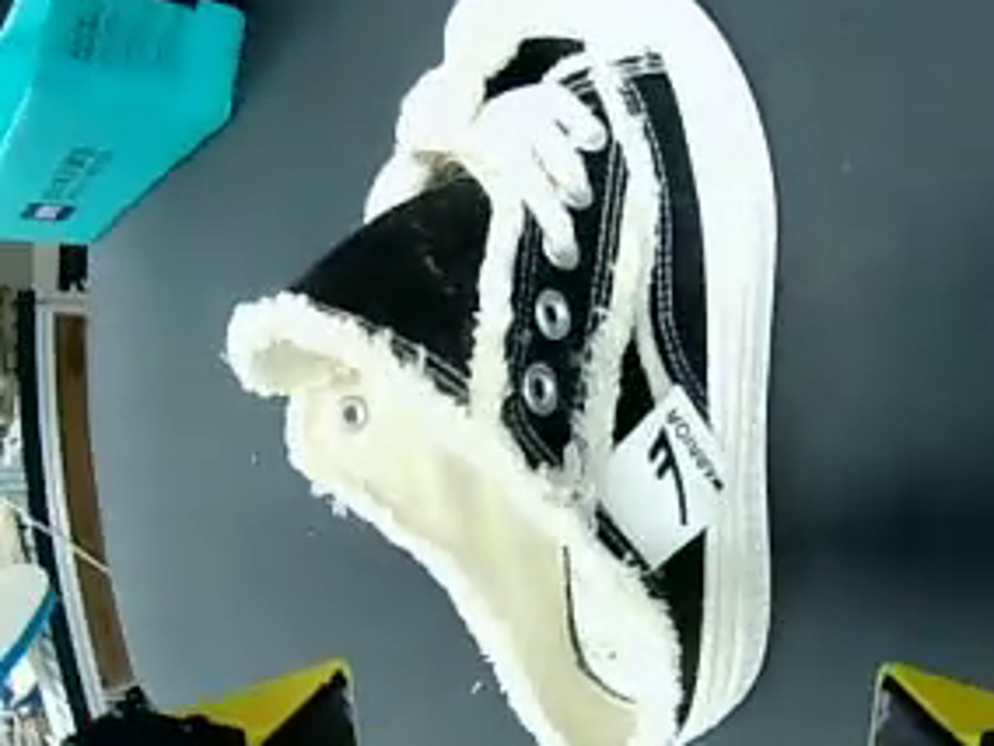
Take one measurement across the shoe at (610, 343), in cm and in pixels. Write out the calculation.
Physical size ≈ 14.7 cm
Edge pixels: (391, 536), (772, 201)
Size in the image = √((772 - 391)² + (536 - 201)²) = 507 px
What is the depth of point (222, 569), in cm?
43.5
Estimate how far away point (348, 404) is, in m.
0.191
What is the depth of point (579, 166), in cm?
17.9
